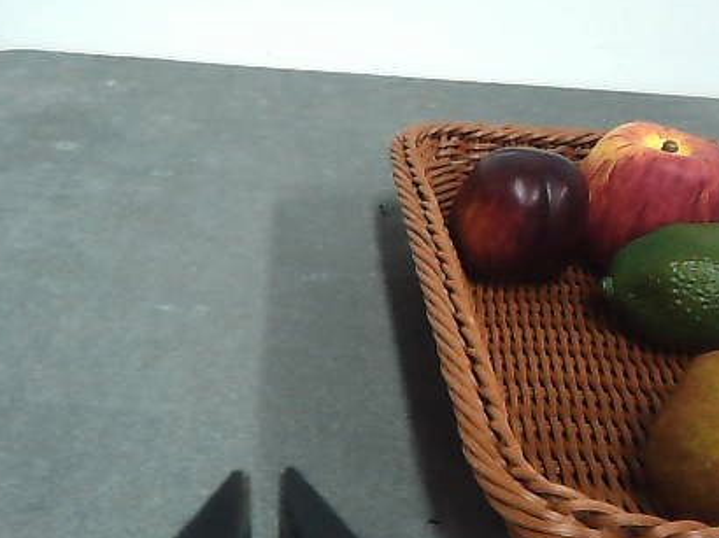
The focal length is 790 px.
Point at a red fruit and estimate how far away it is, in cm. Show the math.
Location: (519, 212)
Edge pixels: (453, 212), (584, 212)
Size in the image = 584 - 453 = 131 px
Physical size ~ 5.9 cm
Depth = focal length * physical size / size in the image = 790 * 5.9 / 131 = 35.6 cm
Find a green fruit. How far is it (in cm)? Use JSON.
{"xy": [695, 284], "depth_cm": 32.5}
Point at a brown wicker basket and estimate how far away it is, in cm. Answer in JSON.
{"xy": [558, 396], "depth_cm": 32.1}
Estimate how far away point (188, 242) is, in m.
0.433
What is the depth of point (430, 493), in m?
0.285
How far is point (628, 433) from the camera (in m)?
0.304
